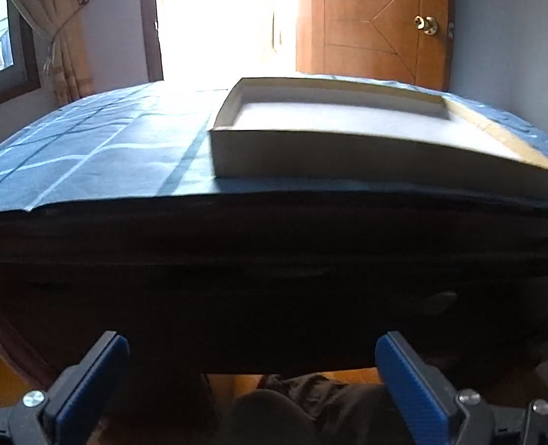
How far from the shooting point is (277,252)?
180 mm

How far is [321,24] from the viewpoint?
1.18m

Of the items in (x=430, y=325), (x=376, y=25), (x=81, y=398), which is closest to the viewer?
(x=81, y=398)

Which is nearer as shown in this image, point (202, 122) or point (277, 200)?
point (277, 200)

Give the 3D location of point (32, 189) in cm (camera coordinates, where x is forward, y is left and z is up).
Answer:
(17.6, 18.6, 3.1)

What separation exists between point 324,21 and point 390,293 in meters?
1.38

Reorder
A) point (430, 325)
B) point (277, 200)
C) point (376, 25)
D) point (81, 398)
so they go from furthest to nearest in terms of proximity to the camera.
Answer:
point (376, 25)
point (430, 325)
point (277, 200)
point (81, 398)

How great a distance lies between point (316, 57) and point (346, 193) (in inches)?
55.24

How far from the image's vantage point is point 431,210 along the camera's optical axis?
0.17 metres

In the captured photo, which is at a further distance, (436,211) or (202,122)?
(202,122)

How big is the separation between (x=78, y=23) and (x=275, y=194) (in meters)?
1.43

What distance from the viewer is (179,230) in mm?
168

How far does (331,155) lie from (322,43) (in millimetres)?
1345

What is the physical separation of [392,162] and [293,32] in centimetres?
154.8

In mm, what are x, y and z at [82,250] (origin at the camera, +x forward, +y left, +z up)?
(172, 129, -17)

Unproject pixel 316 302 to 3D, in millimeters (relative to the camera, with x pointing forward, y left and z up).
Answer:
(204, -30, -56)

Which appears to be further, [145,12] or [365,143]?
[145,12]

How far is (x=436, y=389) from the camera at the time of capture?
2.68 inches

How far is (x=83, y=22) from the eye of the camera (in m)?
0.91

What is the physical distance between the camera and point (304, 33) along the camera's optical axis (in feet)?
4.24

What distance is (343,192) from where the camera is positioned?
0.527ft

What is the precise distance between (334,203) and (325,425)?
33.2cm

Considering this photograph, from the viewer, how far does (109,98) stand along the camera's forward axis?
46.6cm
